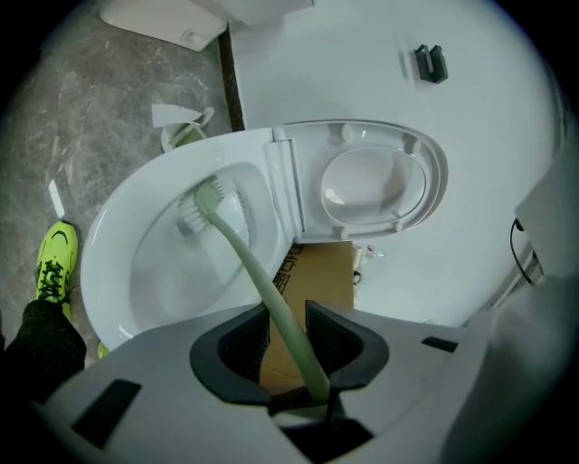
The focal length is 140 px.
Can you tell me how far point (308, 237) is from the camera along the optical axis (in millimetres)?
515

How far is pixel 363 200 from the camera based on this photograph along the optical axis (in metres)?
0.442

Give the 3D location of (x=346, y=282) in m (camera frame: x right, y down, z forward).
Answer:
(0.174, 0.154, 0.402)

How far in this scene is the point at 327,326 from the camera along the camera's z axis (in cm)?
7.8

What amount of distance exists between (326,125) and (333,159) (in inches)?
3.63

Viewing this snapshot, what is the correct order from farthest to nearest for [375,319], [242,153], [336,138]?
1. [336,138]
2. [242,153]
3. [375,319]

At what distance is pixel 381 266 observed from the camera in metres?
0.713

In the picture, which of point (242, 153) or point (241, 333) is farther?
point (242, 153)

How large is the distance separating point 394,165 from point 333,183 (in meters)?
0.212

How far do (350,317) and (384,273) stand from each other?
2.823 ft

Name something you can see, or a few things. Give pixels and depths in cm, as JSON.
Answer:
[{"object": "raised seat", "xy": [371, 180], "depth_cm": 39.5}]

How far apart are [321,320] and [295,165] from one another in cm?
38.8

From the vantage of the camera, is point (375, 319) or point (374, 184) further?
point (374, 184)

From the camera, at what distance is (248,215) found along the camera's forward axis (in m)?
0.441

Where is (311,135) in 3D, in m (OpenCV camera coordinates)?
(0.055, -0.261, 0.316)

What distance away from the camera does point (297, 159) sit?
0.365m

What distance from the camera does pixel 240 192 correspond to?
1.310 ft

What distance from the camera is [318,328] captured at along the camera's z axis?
8.6 cm
